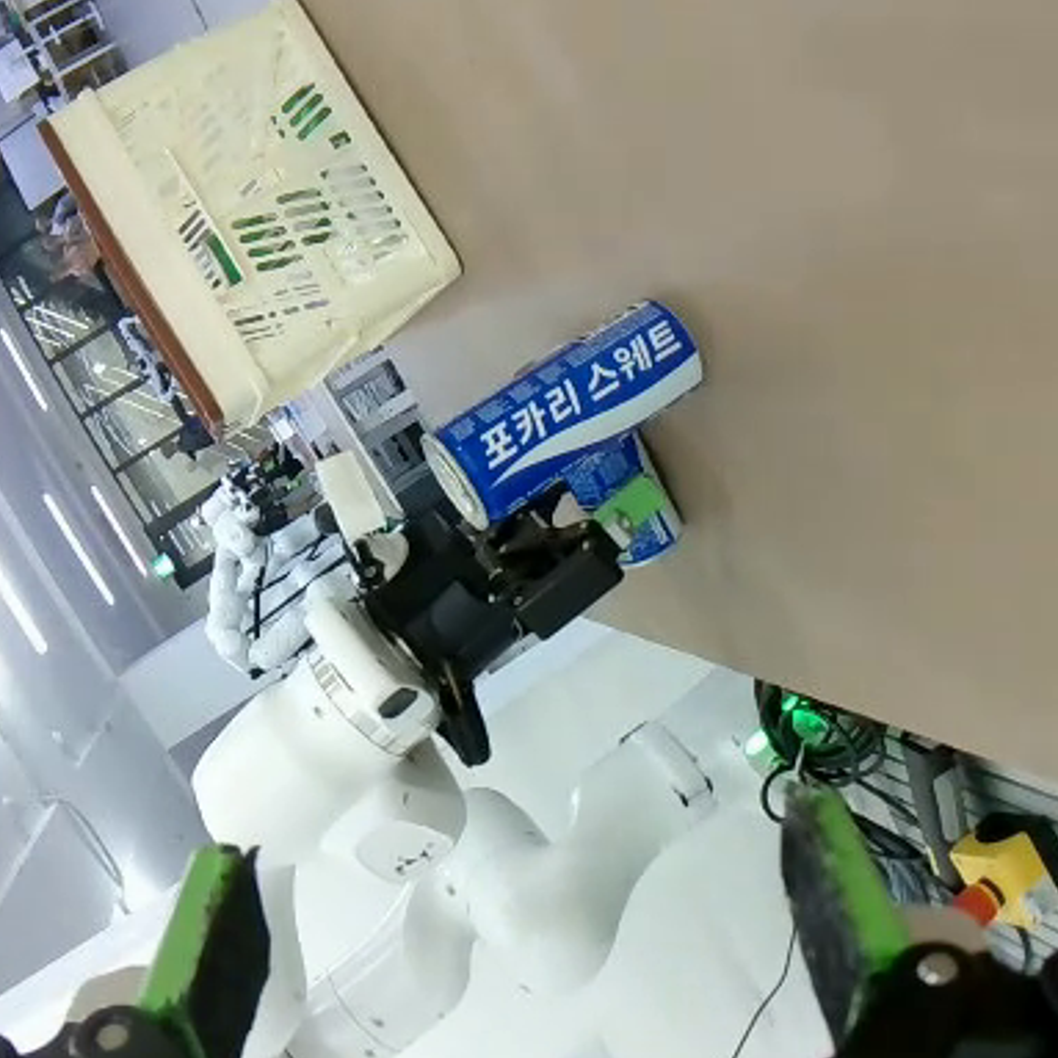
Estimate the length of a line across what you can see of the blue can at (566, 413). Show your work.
True span ~ 4.5 cm
Endpoints: (537, 366), (589, 448)
Apparent span = sqrt((589 - 537)**2 + (448 - 366)**2) = 97 px
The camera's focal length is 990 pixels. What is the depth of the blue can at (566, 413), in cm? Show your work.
Distance = focal length * true span / apparent span = 990 * 4.5 / 97 = 45.9 cm
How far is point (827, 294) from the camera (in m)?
0.358
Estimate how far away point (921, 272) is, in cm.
30.6
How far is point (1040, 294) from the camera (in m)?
0.264
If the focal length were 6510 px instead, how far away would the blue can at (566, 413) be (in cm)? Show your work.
Distance = focal length * true span / apparent span = 6510 * 4.5 / 97 = 302.0 cm
